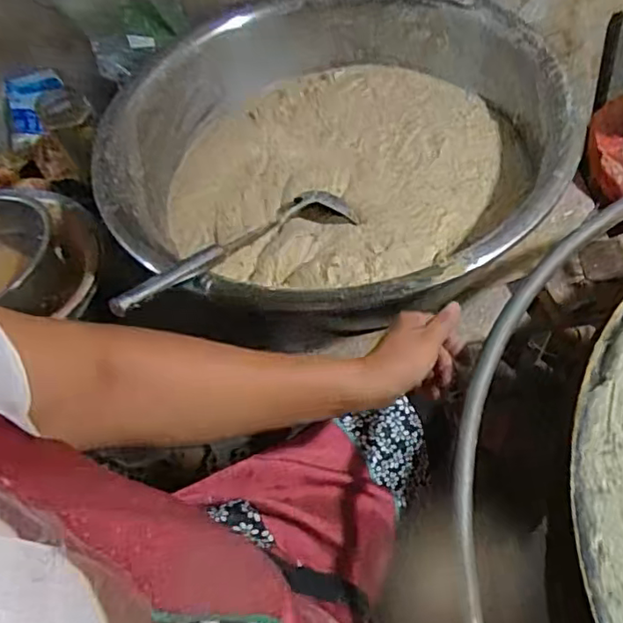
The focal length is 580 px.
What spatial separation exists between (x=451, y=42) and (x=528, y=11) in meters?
0.122

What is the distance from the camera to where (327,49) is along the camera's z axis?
1007mm

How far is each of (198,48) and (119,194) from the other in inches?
11.92

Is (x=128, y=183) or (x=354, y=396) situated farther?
(x=128, y=183)

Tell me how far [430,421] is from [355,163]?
396 millimetres

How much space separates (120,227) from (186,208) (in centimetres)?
19.4

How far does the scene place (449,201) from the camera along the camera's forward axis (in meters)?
0.768

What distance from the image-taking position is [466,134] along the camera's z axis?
85.8 centimetres

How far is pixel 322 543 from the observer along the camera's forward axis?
0.552 metres

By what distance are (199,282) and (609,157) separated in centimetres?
59.3

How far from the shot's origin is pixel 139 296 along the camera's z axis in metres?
0.603

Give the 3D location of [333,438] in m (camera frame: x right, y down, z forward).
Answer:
(0.030, 0.141, 0.635)

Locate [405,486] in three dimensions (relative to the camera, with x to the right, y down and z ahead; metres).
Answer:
(0.112, 0.202, 0.645)

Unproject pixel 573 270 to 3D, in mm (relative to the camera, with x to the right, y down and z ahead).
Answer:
(343, -54, 704)

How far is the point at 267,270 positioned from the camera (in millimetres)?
785

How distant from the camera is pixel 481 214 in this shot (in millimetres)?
751

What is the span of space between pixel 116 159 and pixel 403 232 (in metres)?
0.375

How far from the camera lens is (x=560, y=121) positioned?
2.265 feet

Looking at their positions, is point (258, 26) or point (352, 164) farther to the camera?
point (258, 26)

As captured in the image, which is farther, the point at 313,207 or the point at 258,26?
the point at 258,26

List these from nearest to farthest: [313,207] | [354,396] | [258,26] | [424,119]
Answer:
[354,396], [313,207], [424,119], [258,26]

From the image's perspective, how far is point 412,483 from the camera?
2.142 ft

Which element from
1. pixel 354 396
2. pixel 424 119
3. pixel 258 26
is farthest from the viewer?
pixel 258 26
